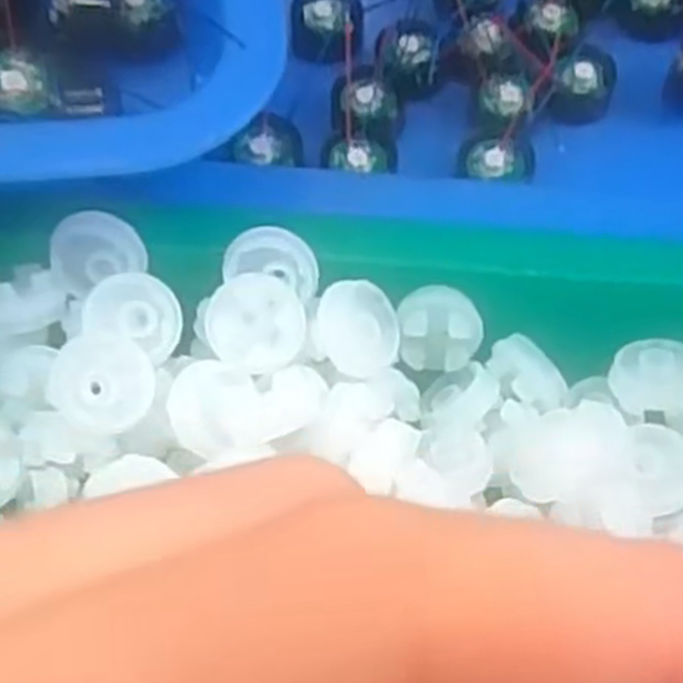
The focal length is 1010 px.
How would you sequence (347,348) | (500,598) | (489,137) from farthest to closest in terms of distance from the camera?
(489,137)
(347,348)
(500,598)

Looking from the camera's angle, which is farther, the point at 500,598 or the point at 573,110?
the point at 573,110

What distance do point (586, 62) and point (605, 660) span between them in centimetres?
26.4

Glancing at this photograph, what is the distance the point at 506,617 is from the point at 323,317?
17.0cm

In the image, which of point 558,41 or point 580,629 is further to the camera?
point 558,41

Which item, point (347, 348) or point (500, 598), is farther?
point (347, 348)

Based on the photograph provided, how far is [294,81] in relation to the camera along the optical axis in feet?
0.967

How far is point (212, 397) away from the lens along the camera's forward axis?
0.216 meters

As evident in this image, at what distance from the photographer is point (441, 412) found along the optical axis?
23.5 centimetres

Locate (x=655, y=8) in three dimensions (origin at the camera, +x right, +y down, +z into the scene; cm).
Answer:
(9.4, -9.9, 31.4)

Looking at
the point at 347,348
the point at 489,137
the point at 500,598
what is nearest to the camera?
the point at 500,598

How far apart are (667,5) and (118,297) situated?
193 millimetres

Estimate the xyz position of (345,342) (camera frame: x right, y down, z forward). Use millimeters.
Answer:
(1, 1, 223)

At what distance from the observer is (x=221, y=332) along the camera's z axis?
0.729 feet

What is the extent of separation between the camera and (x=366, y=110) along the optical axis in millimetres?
290

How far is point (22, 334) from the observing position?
0.762ft

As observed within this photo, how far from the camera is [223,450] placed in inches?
8.30

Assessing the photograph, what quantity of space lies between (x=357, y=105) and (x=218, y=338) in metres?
0.099

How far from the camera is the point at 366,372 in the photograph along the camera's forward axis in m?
0.224

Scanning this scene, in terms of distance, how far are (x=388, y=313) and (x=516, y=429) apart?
4.0 cm

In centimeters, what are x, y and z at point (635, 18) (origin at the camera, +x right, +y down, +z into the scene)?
(9.0, -9.7, 32.0)

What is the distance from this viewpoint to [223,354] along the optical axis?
22.2 centimetres

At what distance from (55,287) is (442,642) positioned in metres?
0.196
